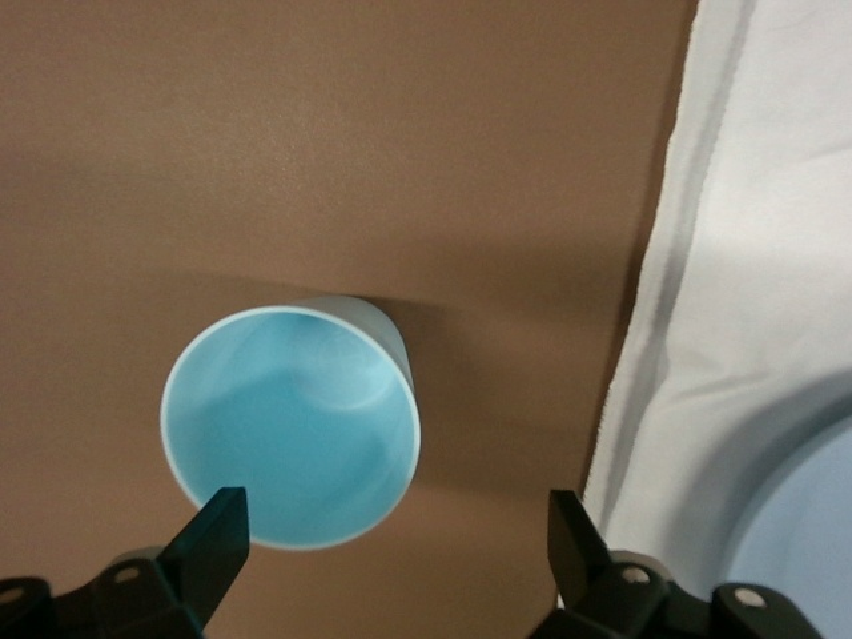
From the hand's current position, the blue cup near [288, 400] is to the left.
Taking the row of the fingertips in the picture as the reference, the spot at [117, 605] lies below it.
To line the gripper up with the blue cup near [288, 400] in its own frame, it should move 51 millimeters left and 25 millimeters up.
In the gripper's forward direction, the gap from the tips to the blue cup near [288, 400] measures 61 millimeters.
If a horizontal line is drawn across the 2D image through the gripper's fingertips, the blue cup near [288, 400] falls above it.
